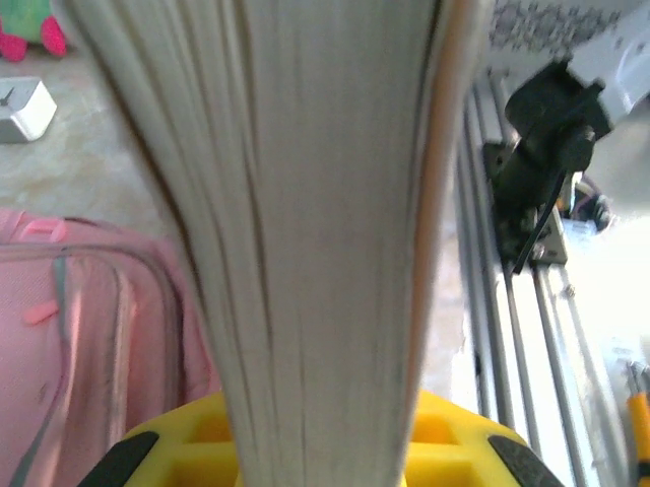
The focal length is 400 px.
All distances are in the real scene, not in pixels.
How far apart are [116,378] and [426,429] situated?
0.764 ft

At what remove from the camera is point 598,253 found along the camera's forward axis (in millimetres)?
435

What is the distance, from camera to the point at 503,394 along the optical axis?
1.098 ft

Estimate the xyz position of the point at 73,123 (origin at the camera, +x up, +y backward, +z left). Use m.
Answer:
(0.166, -0.531, 0.329)

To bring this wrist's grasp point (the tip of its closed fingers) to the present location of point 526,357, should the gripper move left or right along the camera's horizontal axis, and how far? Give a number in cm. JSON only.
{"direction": "right", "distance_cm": 18.5}

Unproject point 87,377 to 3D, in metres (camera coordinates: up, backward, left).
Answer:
(-0.082, -0.248, 0.144)

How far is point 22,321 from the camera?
276 mm

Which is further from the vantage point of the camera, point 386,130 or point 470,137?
point 470,137

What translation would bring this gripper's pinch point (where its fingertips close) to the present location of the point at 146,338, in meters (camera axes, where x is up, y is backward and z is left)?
(-0.030, -0.187, 0.122)

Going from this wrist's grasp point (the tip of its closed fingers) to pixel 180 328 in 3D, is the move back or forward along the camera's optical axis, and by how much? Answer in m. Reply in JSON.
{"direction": "forward", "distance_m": 0.201}

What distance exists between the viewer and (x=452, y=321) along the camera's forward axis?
0.37m

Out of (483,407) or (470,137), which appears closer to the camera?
(483,407)

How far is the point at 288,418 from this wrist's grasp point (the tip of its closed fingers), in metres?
0.04

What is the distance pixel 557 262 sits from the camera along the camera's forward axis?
416mm

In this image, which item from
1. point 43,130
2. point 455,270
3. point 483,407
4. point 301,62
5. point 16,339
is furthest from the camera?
point 43,130

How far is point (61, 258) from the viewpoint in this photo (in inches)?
11.58

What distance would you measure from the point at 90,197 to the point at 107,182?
2.8 cm

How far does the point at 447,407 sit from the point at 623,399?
14.29 inches

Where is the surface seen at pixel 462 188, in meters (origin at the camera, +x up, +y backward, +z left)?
(0.072, -0.487, -0.176)

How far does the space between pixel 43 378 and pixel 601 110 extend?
1.596ft

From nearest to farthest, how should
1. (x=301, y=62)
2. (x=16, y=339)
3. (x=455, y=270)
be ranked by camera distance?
(x=301, y=62)
(x=16, y=339)
(x=455, y=270)

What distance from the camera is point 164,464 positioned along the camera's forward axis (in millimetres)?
57

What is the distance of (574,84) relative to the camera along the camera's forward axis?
1.169 feet

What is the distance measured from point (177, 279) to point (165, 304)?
3.1 cm

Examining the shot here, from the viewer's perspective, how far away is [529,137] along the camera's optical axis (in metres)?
0.39

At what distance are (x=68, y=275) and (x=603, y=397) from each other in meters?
0.44

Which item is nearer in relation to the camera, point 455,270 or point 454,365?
point 454,365
